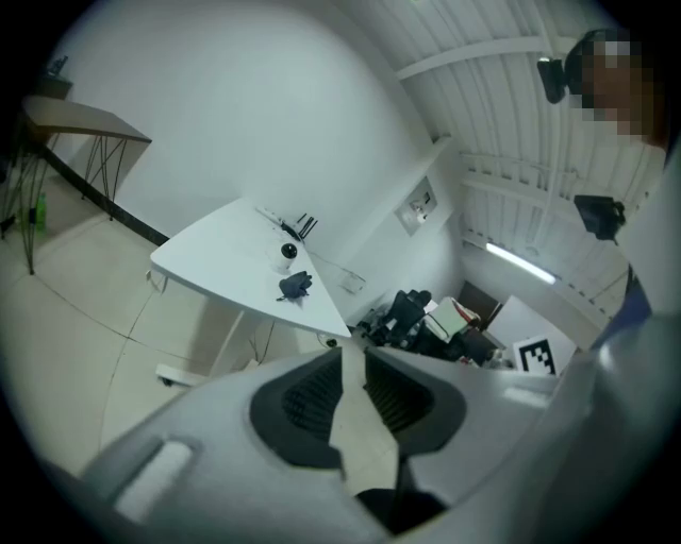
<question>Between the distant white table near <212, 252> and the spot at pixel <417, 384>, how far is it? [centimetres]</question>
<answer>Around 49.7cm.</answer>
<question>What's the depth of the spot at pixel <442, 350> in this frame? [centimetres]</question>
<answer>Around 109.9cm.</answer>
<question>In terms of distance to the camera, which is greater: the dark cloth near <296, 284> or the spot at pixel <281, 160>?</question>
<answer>The spot at pixel <281, 160>.</answer>
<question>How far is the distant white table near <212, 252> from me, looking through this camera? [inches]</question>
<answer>Around 13.9in.</answer>
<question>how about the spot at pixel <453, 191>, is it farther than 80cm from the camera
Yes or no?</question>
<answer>Yes.</answer>
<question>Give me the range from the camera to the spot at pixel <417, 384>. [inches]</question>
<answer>Around 2.3in.</answer>
